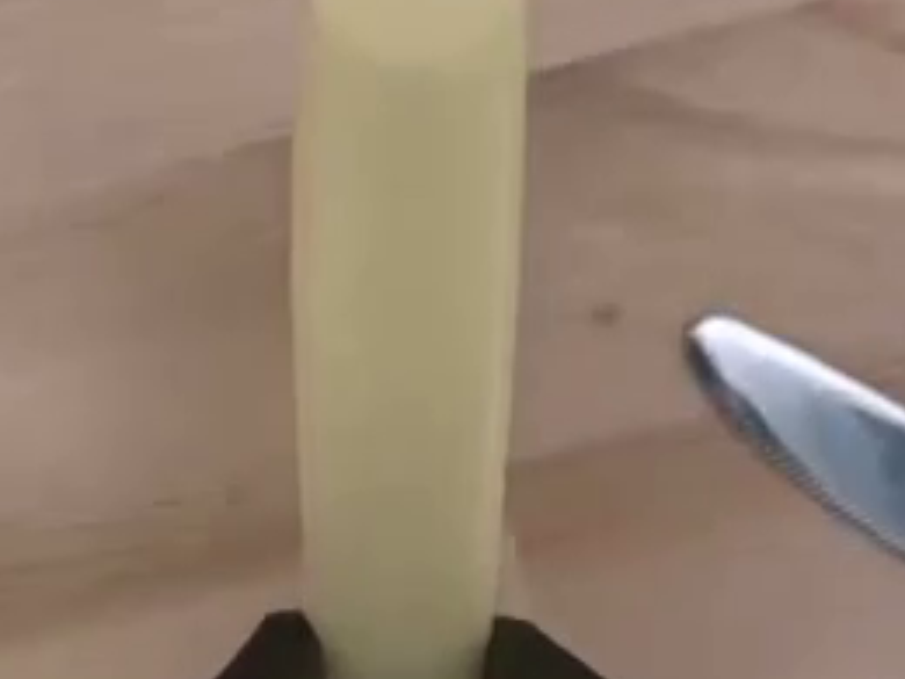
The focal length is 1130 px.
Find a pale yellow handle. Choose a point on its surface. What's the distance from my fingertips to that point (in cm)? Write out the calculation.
Where the fingertips would meet: pixel (418, 665), depth ~ 10.9 cm
Pale yellow handle: pixel (415, 67), depth ~ 8.8 cm
Ahead = object depth - fingertip depth = 8.8 - 10.9 = -2.1 cm
Right of the fingertips ~ -0.2 cm
Down from the fingertips ~ -5.0 cm
Distance = sqrt(ahead**2 + right**2 + down**2) = sqrt((-2.1)**2 + (-0.2)**2 + (-5.0)**2) = 5.4 cm
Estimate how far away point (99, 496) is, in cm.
13.8
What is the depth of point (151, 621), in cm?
14.0
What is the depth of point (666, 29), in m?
0.137
